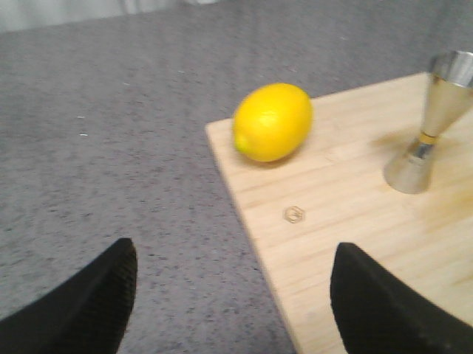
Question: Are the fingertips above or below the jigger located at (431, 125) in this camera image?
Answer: below

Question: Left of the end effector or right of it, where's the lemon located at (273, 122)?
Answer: right

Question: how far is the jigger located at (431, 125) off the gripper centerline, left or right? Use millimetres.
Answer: right by 149mm

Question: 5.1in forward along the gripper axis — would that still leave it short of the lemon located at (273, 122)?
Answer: yes

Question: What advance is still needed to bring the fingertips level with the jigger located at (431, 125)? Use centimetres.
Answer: 16.8cm

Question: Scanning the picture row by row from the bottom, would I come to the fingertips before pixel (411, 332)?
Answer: no

